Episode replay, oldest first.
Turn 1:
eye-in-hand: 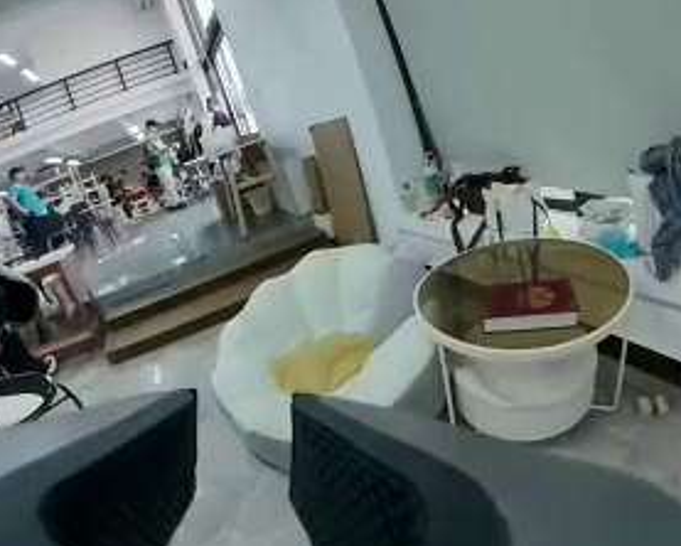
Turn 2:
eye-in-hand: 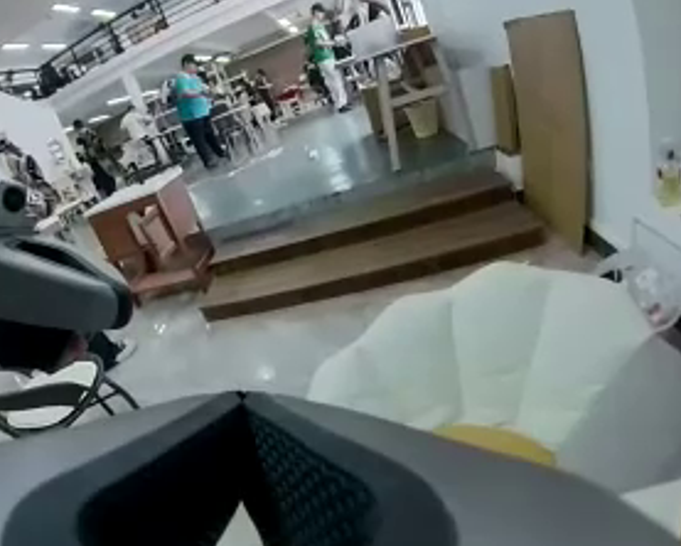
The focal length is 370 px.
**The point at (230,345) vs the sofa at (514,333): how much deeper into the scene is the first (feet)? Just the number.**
3.0

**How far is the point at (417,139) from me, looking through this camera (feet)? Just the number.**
9.5

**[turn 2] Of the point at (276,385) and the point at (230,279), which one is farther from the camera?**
point at (230,279)

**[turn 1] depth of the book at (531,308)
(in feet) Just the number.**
2.9

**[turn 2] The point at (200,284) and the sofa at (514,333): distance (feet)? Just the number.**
6.2

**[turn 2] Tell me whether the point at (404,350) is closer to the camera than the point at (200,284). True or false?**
true

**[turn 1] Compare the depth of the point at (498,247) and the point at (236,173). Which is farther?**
point at (236,173)

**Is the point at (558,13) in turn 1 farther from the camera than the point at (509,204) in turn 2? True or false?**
false

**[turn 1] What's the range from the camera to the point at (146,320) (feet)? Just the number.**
7.9

